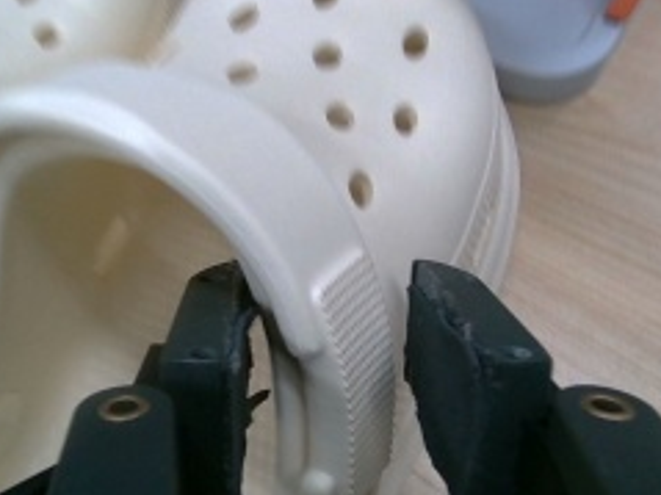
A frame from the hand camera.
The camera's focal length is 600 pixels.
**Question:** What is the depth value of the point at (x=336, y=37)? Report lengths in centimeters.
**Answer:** 13.9

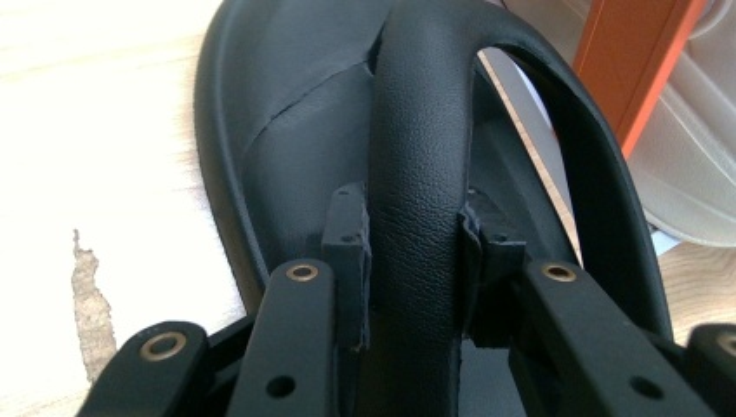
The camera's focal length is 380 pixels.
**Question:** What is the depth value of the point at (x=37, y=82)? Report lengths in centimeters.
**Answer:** 12.5

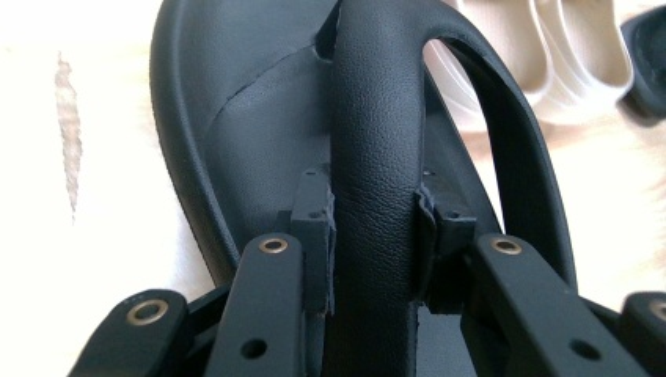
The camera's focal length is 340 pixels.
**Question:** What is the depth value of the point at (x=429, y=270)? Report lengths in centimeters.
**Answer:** 7.9

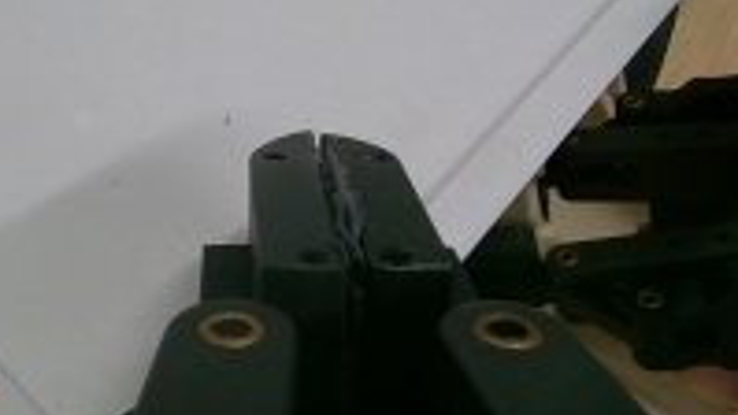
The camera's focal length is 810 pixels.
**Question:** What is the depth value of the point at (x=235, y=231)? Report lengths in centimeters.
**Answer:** 11.0

